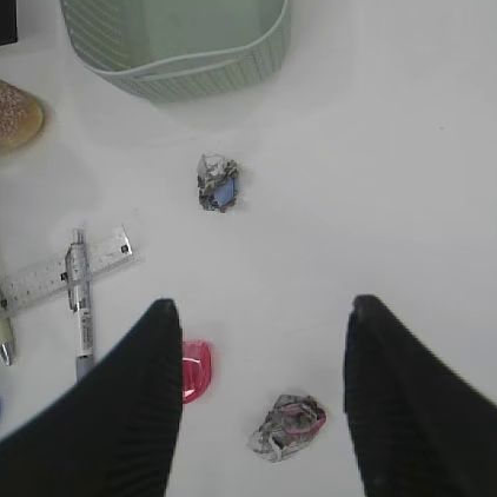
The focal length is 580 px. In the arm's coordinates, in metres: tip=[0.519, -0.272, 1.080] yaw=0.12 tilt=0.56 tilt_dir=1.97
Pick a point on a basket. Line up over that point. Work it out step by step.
Basket: pixel (177, 15)
Going straight down, the gripper lands at: (323, 272)
Gap right in the picture ~ -0.115 m
Gap up in the picture ~ 0.209 m
Picture right, in the arm's axes = (cos(yaw), sin(yaw)) = (cos(0.12), sin(0.12)) = (0.993, 0.120)
Picture up, in the arm's axes = (-sin(yaw), cos(yaw)) = (-0.120, 0.993)
Move = gap right * picture right + gap up * picture up = -0.115 * (0.993, 0.120) + 0.209 * (-0.120, 0.993) = (-0.139, 0.194) m
Target = tip + move = (0.519, -0.272) + (-0.139, 0.194) = (0.380, -0.078) m
Length of the move = sqrt((-0.139)**2 + 0.194**2) = 0.239 m
Already lined up (within 0.02 m)? 0.239 >= 0.02, so no
